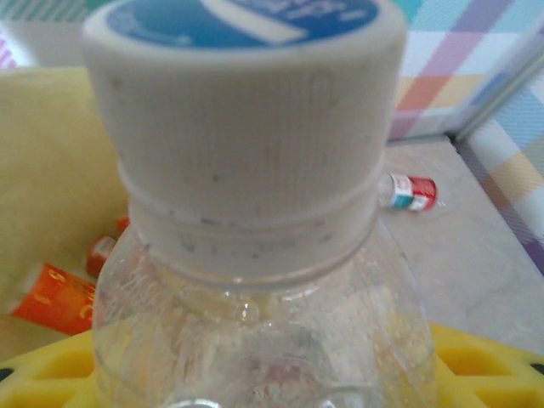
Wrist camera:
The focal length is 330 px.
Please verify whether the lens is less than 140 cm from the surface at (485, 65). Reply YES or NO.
YES
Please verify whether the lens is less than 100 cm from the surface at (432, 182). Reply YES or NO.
YES
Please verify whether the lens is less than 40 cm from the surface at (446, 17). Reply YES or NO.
NO
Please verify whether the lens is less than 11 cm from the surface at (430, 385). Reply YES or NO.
YES
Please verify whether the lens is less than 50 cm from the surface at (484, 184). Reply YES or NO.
NO
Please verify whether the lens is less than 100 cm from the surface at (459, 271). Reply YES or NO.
YES
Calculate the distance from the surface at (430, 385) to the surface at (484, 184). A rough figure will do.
89 cm
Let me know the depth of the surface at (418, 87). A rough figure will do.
64 cm
